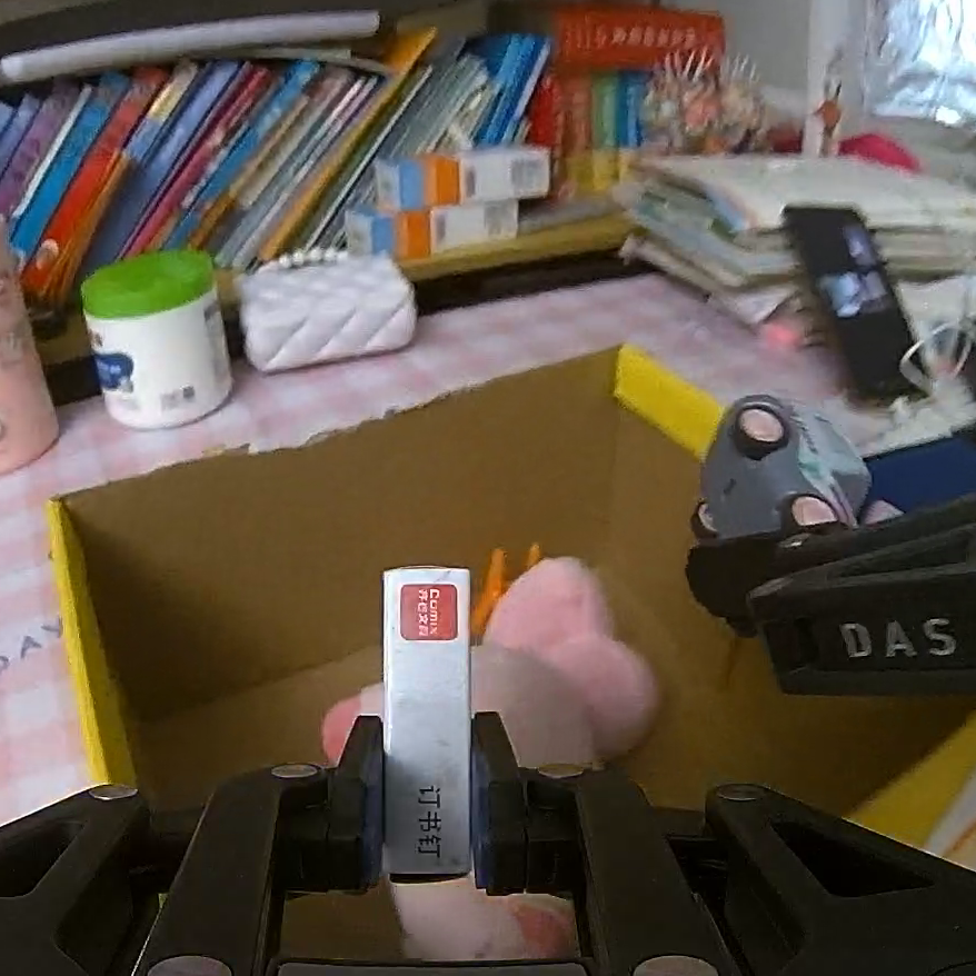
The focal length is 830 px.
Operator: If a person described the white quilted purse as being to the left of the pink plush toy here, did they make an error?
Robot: No.
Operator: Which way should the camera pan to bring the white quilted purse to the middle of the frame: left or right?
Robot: Left.
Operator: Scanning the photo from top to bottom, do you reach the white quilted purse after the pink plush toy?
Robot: No.
